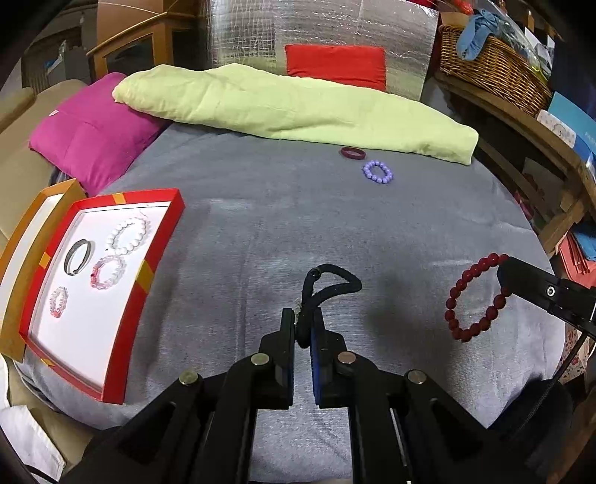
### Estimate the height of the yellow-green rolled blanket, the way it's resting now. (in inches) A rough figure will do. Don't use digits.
six inches

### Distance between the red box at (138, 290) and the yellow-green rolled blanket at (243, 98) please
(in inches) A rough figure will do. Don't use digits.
fifteen inches

